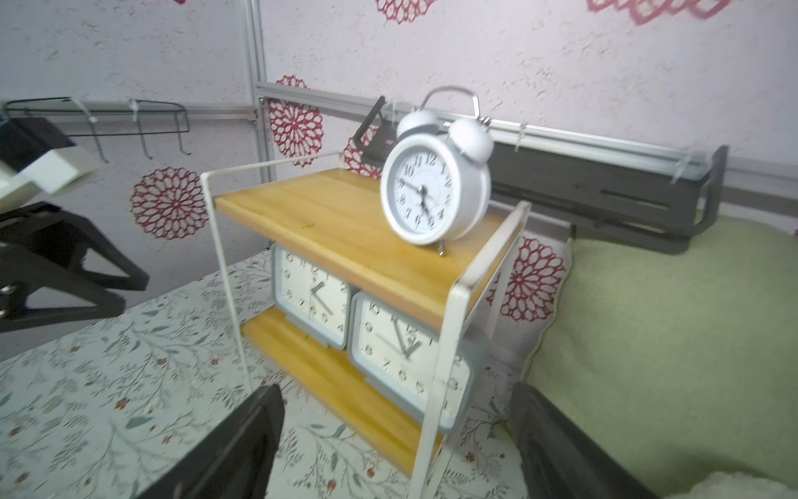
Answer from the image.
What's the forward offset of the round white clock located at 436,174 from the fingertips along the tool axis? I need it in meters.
Around 0.159 meters to go.
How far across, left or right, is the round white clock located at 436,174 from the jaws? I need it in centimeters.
Something like 3.0 centimeters right.
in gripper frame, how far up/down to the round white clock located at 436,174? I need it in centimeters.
You'd move 3.6 centimeters up.
